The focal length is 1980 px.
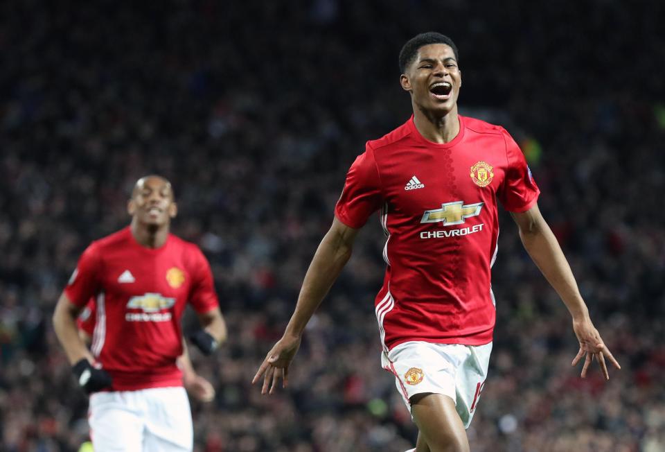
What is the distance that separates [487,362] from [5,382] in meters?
16.5

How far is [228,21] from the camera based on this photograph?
44781 mm

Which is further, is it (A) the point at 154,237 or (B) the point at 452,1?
(B) the point at 452,1

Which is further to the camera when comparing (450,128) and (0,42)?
(0,42)

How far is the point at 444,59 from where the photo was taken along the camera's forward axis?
10.0 metres

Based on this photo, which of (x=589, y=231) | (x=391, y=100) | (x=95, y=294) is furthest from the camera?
(x=391, y=100)

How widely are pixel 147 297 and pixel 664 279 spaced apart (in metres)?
21.0

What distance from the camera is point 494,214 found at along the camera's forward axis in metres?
10.4

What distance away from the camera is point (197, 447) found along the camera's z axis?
25016 mm

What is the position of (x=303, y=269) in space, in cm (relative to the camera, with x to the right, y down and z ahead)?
(-48, 73, 3316)

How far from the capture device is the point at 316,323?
3020 cm

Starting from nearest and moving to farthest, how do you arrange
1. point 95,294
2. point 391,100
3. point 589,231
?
1. point 95,294
2. point 589,231
3. point 391,100

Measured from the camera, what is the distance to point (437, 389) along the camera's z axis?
9687 mm

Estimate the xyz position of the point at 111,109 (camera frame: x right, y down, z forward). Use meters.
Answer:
(-4.30, -2.25, 38.41)

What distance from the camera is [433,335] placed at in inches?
395

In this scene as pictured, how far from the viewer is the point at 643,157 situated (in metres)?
40.0

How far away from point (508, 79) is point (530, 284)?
12.1 meters

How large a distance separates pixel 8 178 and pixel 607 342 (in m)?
10.5

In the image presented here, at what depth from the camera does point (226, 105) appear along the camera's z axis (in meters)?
40.9

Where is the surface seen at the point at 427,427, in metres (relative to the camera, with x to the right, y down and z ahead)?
(0.46, 0.97, 9.55)

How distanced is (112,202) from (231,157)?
16.0ft

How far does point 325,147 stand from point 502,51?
8374 millimetres

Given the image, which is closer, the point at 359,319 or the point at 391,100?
the point at 359,319
